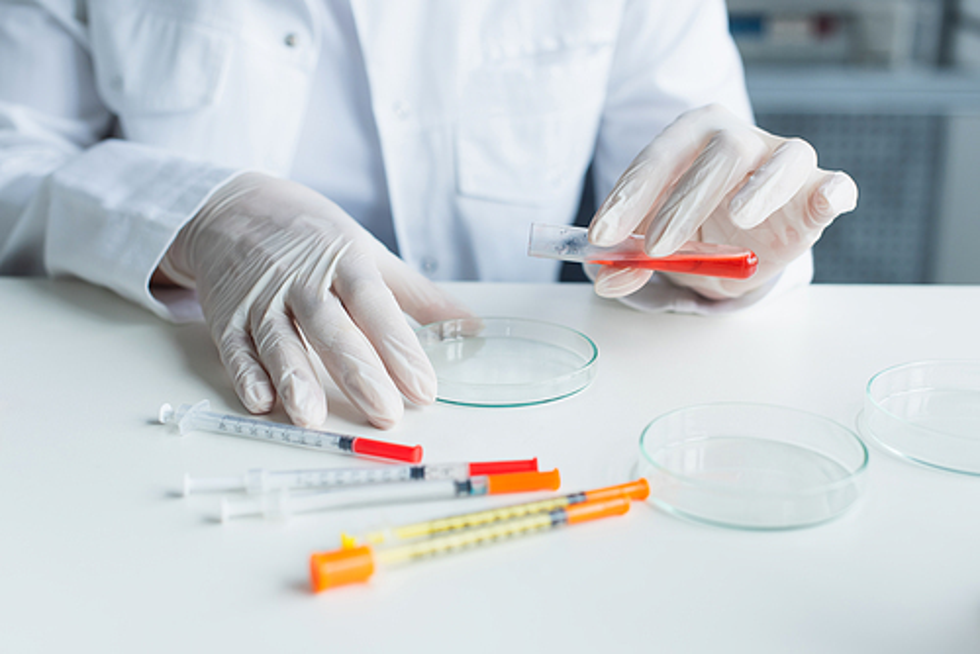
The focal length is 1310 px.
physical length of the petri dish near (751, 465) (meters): 0.09
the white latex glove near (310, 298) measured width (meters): 0.10
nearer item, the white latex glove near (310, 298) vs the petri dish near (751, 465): petri dish
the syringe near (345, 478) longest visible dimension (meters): 0.13
